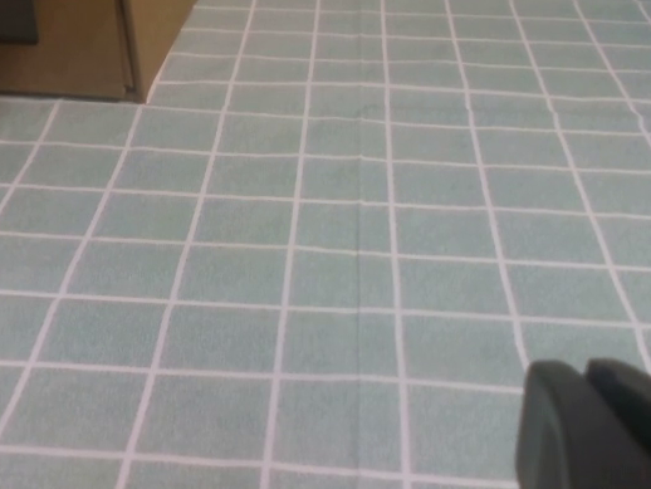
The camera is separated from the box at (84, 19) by 15.6 in.
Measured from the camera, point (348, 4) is 21.6 in away.
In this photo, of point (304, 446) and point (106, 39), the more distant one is point (106, 39).
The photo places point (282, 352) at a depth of 11.3 in.
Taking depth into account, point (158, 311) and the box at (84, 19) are 7.2 in apart.
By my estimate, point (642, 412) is 3.8 in from the camera.
